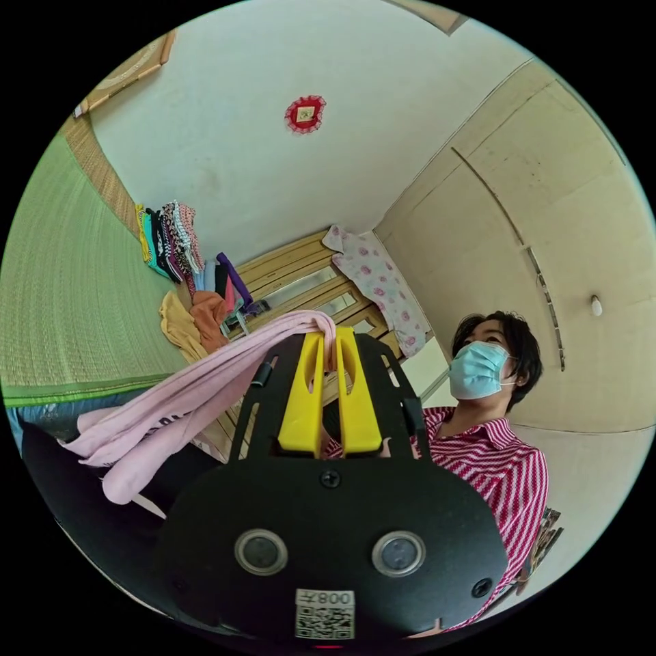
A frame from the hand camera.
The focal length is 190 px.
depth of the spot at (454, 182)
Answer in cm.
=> 153.0 centimetres
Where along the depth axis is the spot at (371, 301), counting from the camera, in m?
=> 2.162 metres
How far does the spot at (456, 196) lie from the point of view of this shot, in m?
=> 1.619 metres
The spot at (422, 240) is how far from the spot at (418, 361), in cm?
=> 171.1 centimetres
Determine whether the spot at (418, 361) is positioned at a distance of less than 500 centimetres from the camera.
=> yes
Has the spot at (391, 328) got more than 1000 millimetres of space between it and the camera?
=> yes
